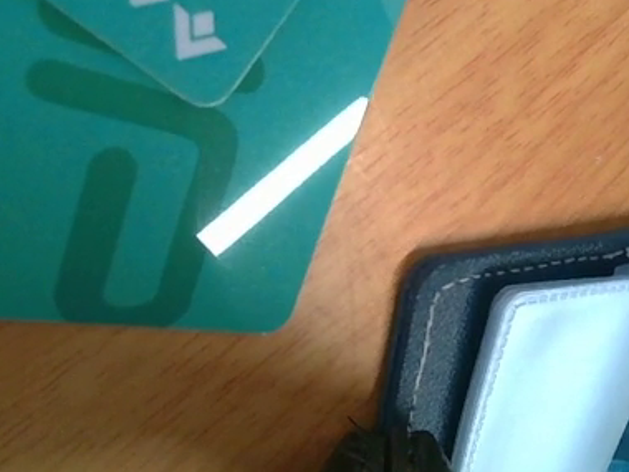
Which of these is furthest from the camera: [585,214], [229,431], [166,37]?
[585,214]

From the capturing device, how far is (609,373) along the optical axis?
112mm

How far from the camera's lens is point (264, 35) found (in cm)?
6.2

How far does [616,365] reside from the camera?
11.3 centimetres

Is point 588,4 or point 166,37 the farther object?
point 588,4

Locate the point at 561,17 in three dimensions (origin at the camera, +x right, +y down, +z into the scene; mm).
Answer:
(33, -29, 82)

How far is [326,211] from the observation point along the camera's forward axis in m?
0.075

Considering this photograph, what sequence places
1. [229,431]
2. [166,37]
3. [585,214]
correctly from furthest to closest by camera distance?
[585,214], [229,431], [166,37]

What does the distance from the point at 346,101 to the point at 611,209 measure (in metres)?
0.059

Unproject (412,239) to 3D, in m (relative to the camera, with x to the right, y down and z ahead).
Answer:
(0.013, 0.000, 0.084)

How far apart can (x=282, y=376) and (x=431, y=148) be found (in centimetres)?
3.4

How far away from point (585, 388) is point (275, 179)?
2.86 inches

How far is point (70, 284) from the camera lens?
0.064m

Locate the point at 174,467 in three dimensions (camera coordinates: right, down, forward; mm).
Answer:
(-16, 28, 79)

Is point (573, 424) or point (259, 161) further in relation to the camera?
point (573, 424)

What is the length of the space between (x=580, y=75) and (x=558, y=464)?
71mm

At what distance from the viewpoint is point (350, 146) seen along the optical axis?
7.3cm

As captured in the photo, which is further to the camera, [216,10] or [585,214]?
[585,214]

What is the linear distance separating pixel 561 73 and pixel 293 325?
50 mm

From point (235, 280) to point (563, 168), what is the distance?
53 mm

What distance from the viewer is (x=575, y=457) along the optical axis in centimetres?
11.8

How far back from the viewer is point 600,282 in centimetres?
10.1

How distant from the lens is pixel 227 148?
6.6 centimetres
